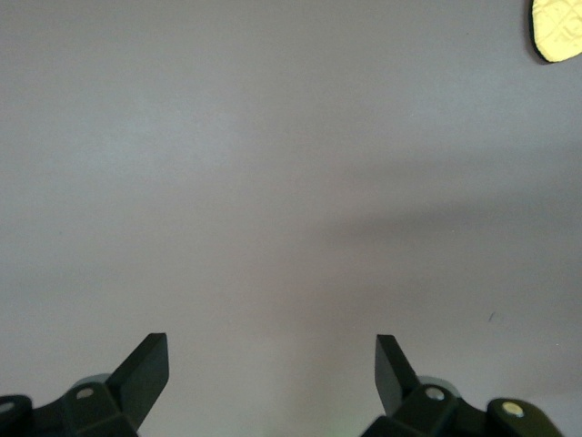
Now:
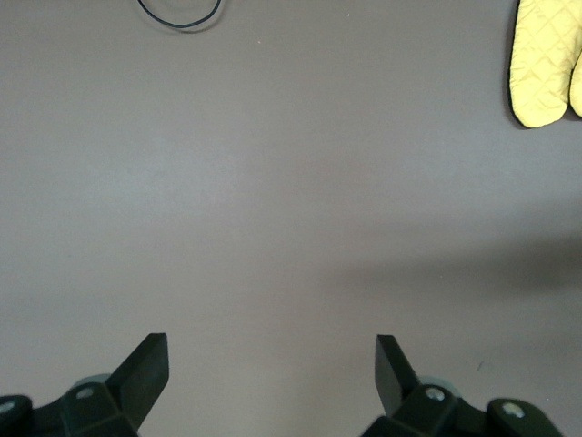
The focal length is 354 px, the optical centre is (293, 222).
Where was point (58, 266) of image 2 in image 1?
[50, 244]
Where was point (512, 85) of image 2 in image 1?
[535, 11]
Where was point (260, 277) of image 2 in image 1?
[264, 242]
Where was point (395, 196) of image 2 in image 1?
[403, 148]
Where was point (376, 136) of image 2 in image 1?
[381, 82]
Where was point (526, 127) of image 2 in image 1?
[548, 61]
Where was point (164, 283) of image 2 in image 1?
[164, 255]
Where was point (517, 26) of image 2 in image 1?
out of view
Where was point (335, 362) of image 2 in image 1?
[345, 323]
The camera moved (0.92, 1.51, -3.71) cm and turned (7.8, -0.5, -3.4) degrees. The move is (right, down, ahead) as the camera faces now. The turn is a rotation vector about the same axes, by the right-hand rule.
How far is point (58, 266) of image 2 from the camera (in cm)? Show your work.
Same point in image 1: (50, 244)
Lens distortion: small
Corrected for the turn = (50, 244) rotated by (-7.8, 0.5, 3.4) degrees = (49, 278)
Parallax in y = 278 - 266 = 12 px
Pixels from centre = 278 - 222 = 56 px
Depth = (focal length * move down - pixels from centre * move ahead) / parallax = (354 * 1.51 - 56 * (-3.71)) / 12 = (534.54 - (-207.76)) / 12 = 742.3 / 12 = 61.9 cm
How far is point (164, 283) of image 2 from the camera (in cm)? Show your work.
Same point in image 1: (164, 255)
Lens distortion: small
Corrected for the turn = (164, 255) rotated by (-7.8, 0.5, 3.4) degrees = (162, 296)
Parallax in y = 296 - 283 = 13 px
Pixels from centre = 296 - 222 = 74 px
Depth = (focal length * move down - pixels from centre * move ahead) / parallax = (354 * 1.51 - 74 * (-3.71)) / 13 = (534.54 - (-274.54)) / 13 = 809.08 / 13 = 62.2 cm
